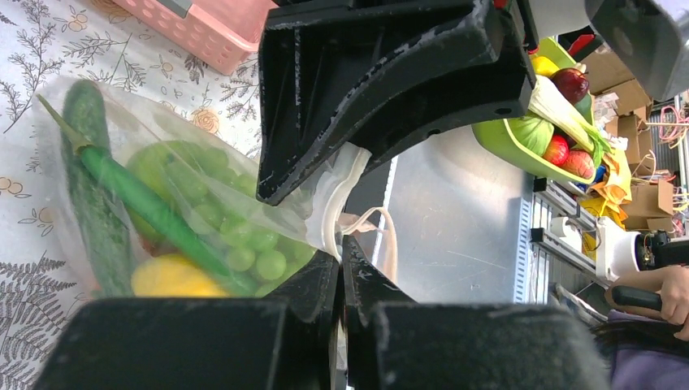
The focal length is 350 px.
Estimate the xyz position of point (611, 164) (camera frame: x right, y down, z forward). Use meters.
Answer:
(2.199, -0.283, 2.866)

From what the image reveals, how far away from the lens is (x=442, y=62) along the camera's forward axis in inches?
4.46

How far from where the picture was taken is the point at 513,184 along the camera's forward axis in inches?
27.46

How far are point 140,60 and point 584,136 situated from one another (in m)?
0.74

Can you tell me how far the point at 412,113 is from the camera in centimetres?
16.1

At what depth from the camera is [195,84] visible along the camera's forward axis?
1.198 feet

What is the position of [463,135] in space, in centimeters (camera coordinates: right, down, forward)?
(20.9, -11.3, 62.2)

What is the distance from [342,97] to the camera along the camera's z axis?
143mm

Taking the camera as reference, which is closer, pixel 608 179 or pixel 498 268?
pixel 498 268

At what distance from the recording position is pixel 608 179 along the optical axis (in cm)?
281.0

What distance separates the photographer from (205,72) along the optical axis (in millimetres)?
373

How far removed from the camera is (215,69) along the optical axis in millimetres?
375

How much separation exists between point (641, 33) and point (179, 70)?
373 mm

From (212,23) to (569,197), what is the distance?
31.20 inches

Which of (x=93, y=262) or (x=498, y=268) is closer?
(x=93, y=262)

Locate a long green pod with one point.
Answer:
[89, 203]

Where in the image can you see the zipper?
(333, 203)

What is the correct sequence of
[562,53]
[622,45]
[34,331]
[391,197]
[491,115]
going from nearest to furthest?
[622,45] < [491,115] < [34,331] < [391,197] < [562,53]

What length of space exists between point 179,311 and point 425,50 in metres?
0.10
